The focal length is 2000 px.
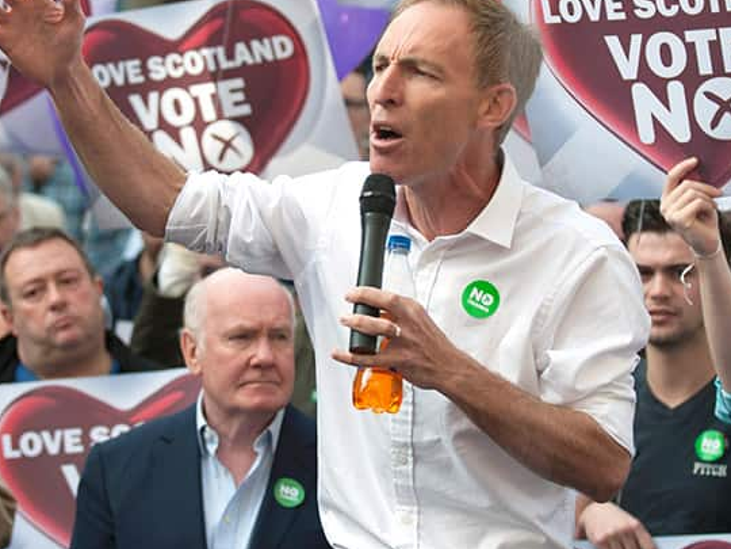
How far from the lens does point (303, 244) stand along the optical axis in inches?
146

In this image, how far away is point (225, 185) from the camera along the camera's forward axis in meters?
3.67

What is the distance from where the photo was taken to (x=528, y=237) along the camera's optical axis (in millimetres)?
3581

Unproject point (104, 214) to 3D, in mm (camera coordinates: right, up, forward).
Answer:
(-824, 188, 6312)

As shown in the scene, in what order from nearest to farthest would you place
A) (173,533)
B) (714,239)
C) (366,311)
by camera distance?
(366,311) < (714,239) < (173,533)

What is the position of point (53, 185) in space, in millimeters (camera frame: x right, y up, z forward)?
(-1690, 484, 10800)

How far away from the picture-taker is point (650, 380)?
5405 millimetres

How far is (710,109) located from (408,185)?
1244mm

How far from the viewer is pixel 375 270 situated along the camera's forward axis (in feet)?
10.6

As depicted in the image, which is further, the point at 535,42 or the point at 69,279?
the point at 69,279

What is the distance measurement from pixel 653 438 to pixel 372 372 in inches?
85.0

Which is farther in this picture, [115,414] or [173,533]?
[115,414]

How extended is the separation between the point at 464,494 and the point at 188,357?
210cm

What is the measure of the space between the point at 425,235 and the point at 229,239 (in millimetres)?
359

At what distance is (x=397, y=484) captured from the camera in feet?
11.5

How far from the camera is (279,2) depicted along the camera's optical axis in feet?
21.8

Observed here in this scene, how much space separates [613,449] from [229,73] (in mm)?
3453

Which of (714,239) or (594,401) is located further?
(714,239)

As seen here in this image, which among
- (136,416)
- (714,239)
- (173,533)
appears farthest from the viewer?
(136,416)

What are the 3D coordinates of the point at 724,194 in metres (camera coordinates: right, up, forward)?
(0.81, 0.18, 4.50)

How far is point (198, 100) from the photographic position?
663cm

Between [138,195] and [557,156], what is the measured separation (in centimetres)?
142

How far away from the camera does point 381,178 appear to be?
3347 millimetres
